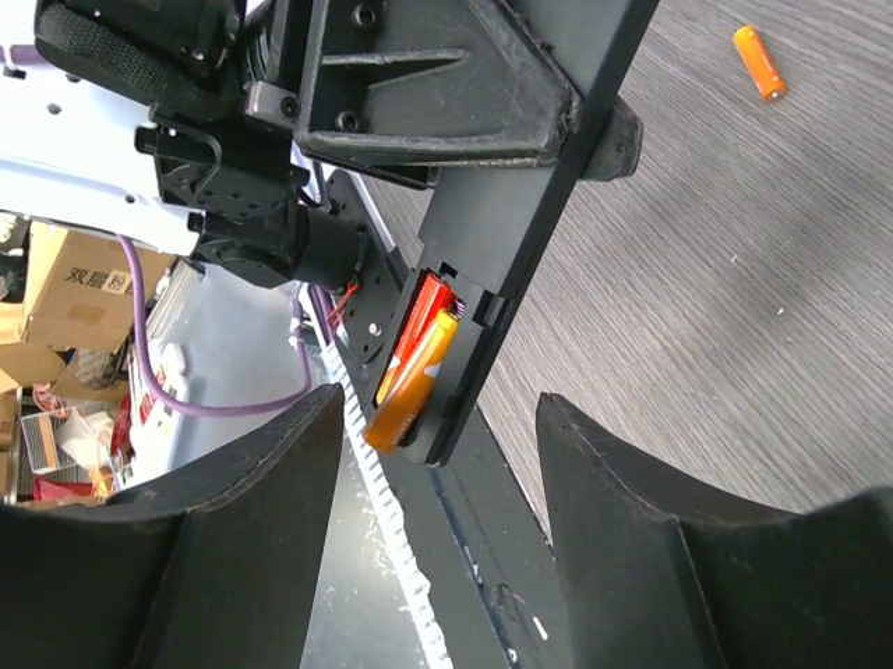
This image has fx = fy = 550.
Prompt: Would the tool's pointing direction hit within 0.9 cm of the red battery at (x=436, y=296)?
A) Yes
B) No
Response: B

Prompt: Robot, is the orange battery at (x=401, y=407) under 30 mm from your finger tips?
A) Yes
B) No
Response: A

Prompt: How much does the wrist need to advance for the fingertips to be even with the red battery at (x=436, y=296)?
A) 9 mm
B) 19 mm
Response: B

